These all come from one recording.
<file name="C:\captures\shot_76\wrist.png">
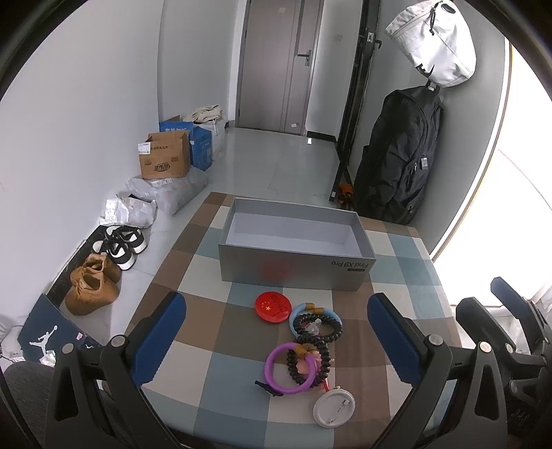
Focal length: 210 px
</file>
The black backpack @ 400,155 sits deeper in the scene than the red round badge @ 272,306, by 207 millimeters.
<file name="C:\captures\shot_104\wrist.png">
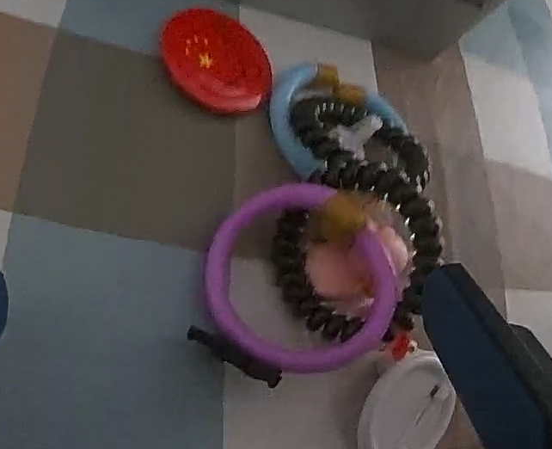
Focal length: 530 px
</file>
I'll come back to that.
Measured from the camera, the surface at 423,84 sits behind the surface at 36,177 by 96 millimeters.
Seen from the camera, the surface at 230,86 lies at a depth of 166 millimeters.
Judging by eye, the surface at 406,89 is 219 millimeters from the camera.
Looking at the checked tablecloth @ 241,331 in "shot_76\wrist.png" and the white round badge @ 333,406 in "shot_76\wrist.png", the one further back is the checked tablecloth.
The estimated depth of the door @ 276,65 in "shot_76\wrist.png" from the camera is 1788 millimeters.
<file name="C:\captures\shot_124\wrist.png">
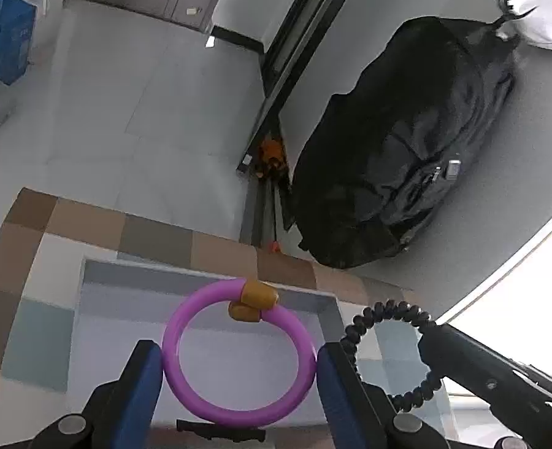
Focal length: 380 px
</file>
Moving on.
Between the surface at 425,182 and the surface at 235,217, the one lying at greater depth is the surface at 235,217.
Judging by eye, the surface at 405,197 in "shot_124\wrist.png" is 519 millimeters from the camera.
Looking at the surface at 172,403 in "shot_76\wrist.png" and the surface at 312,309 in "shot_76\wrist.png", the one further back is the surface at 312,309 in "shot_76\wrist.png".
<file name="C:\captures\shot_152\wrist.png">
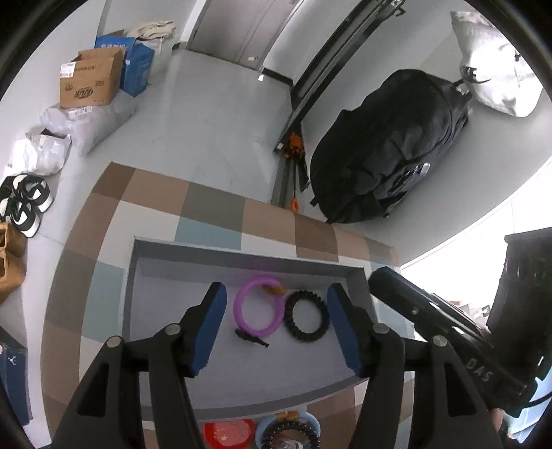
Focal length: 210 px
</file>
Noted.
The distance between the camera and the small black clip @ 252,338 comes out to 150 millimeters.
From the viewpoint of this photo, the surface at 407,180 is 363 millimeters away.
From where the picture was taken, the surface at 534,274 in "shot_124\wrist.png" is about 441 millimeters away.
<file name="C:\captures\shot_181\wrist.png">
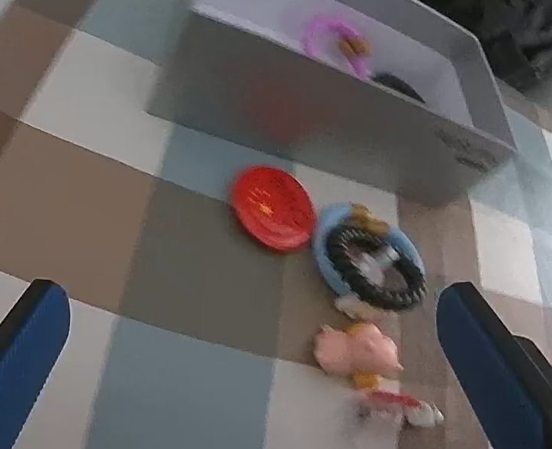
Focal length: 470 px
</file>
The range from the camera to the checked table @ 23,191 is 159 millimeters.
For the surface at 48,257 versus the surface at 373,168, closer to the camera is the surface at 48,257.
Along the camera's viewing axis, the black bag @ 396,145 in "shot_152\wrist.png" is 328 millimeters out.
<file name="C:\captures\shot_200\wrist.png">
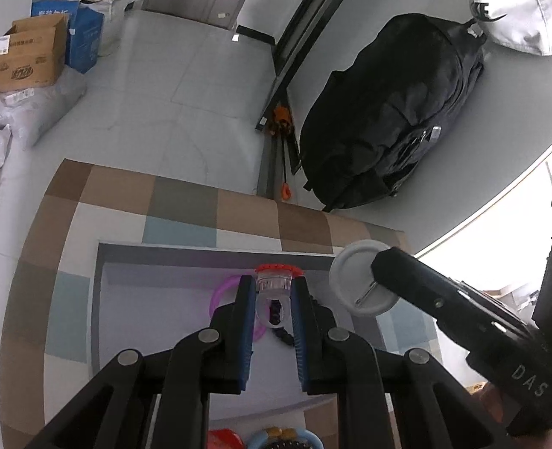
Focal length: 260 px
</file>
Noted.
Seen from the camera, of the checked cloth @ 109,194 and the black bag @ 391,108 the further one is the black bag.
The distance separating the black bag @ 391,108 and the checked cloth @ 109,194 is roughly 400 millimeters.
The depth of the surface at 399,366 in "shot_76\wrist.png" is 63 millimeters.
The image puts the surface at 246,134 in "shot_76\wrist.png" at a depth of 2145 millimeters.
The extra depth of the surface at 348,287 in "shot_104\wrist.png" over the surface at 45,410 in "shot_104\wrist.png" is 39 millimeters.
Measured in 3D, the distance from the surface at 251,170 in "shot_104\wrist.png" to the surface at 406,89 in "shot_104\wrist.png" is 92 millimeters.
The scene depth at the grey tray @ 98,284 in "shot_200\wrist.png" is 115 millimeters.
